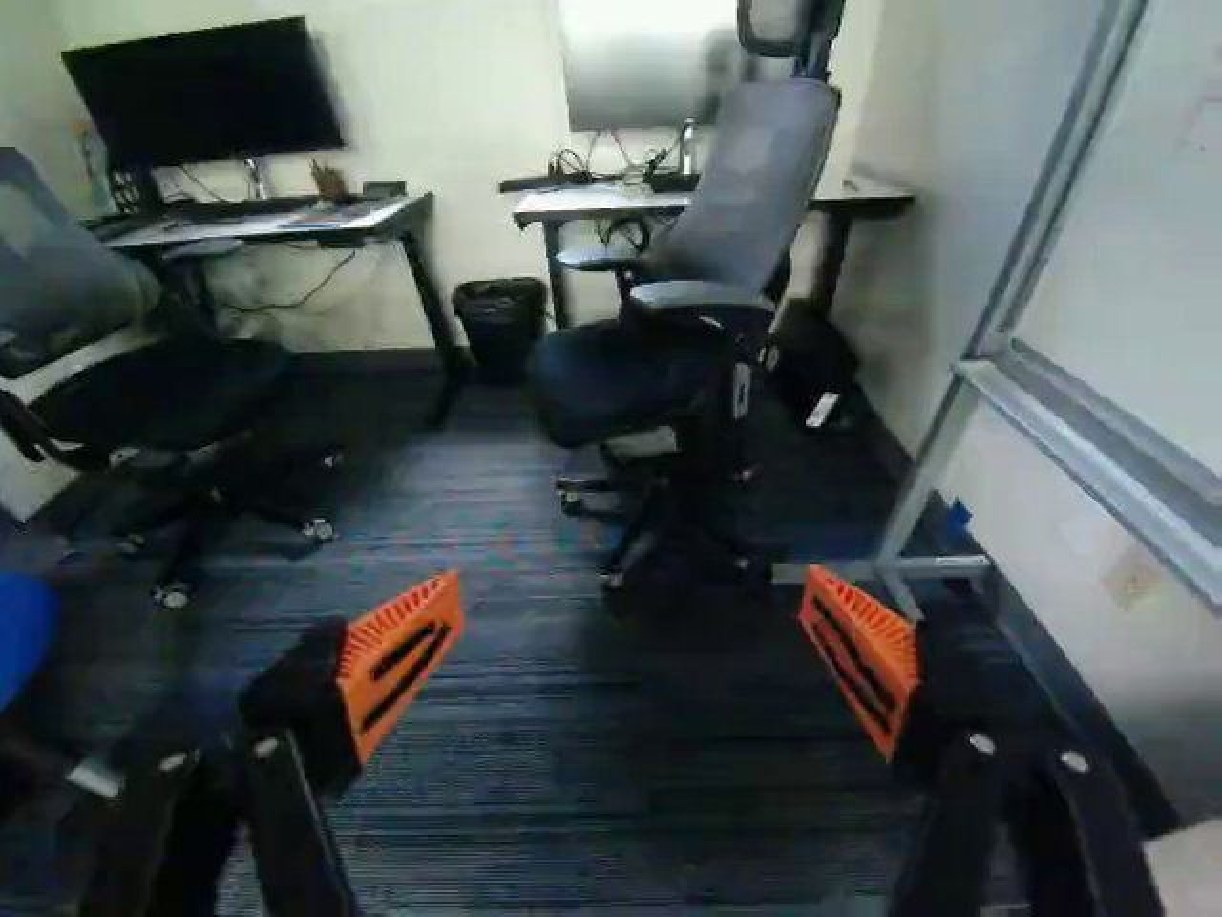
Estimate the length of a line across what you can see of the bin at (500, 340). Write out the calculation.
Real size ≈ 42.6 cm
Edges: (500, 279), (500, 383)
Apparent size = 383 − 279 = 104 px
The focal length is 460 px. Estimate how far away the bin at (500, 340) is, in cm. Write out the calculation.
Depth = focal length × real size / apparent size = 460 × 42.6 / 104 = 188.4 cm
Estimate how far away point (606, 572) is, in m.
1.188
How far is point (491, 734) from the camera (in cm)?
93.9
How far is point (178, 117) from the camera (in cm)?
141.6
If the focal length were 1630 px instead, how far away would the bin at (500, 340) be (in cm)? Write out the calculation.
Depth = focal length × real size / apparent size = 1630 × 42.6 / 104 = 667.7 cm
